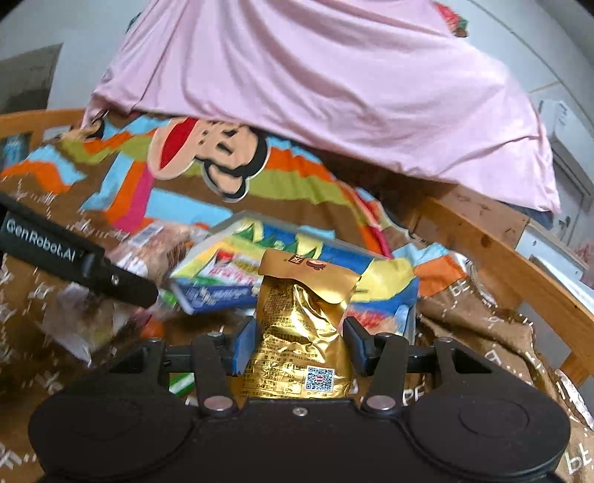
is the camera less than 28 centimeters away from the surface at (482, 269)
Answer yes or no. no
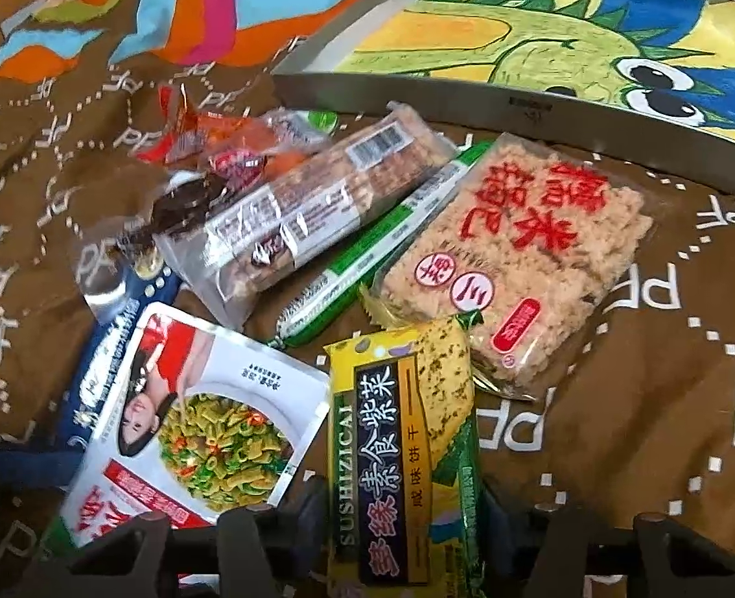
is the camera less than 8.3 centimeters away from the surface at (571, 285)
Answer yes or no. no
